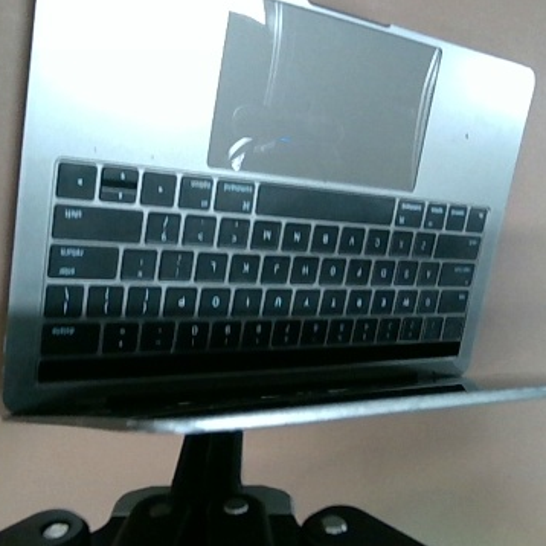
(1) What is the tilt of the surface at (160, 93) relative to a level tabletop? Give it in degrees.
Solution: 0
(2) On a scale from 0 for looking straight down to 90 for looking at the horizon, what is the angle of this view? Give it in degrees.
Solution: 35
